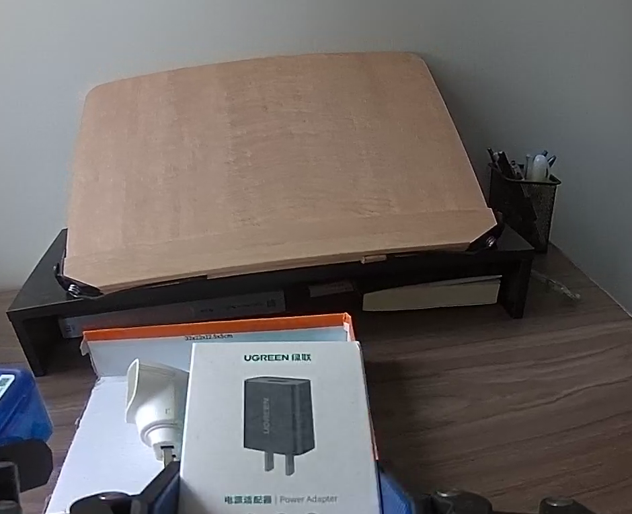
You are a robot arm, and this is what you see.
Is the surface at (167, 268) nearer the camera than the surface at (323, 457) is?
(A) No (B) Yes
(A)

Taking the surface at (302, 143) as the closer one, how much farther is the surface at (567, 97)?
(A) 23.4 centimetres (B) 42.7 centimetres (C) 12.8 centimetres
(C)

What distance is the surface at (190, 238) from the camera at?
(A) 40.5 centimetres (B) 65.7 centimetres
(A)

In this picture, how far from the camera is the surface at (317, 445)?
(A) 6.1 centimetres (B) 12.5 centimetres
(B)

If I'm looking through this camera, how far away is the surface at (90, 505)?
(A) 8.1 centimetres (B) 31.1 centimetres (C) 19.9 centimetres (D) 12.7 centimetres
(A)

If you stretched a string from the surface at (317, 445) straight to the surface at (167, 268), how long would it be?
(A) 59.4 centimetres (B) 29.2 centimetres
(B)

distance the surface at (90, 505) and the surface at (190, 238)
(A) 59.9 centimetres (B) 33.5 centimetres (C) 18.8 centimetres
(B)

